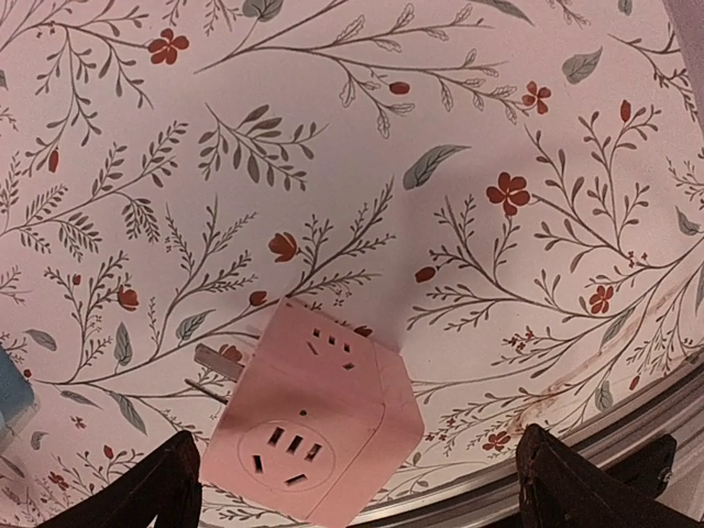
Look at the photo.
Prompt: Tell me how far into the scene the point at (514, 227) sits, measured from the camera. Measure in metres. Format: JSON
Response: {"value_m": 0.153}

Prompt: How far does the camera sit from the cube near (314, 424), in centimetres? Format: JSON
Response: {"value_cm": 10.3}

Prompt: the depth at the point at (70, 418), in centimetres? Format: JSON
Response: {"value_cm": 16.9}

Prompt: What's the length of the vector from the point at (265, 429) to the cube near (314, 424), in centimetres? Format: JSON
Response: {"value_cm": 1.5}

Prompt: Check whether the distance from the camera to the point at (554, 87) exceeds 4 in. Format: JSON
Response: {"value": true}

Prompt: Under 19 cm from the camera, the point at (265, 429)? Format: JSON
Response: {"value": true}

